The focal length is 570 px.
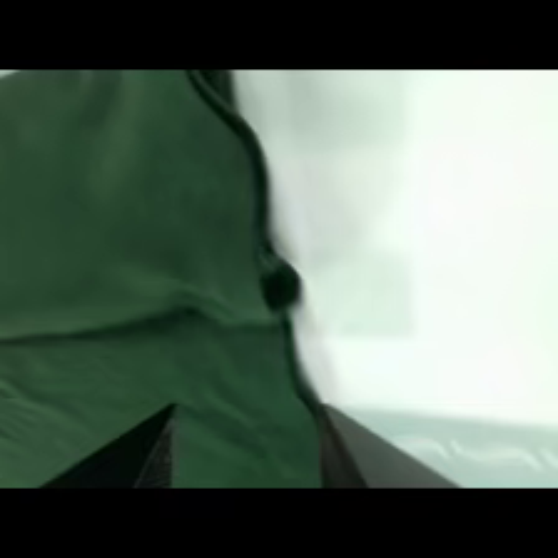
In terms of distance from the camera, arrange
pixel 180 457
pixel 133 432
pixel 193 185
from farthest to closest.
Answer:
pixel 180 457 → pixel 193 185 → pixel 133 432

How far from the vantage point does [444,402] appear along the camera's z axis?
0.248m

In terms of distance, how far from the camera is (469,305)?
0.218m

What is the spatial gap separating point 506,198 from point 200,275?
125mm

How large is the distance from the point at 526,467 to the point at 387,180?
0.141m

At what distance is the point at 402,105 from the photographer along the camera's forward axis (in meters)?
0.191

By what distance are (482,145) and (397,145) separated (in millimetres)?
27

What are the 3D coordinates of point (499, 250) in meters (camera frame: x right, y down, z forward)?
(0.091, -0.021, 0.202)

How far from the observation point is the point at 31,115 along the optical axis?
0.816ft

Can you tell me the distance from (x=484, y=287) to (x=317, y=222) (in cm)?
6.7

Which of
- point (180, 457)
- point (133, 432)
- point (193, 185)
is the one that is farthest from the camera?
point (180, 457)

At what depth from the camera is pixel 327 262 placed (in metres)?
0.235

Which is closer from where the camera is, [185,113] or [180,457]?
[185,113]

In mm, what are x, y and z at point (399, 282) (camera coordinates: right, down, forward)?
(62, -11, 226)

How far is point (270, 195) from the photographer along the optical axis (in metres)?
0.229

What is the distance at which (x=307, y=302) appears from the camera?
0.824 feet

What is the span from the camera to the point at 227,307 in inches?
10.21

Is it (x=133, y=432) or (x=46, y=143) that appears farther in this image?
(x=46, y=143)

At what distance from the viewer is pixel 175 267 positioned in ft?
0.834

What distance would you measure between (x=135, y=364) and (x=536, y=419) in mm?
189

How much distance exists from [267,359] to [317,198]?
8.7cm

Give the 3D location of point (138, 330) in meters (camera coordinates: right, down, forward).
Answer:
(-0.052, 0.010, 0.283)
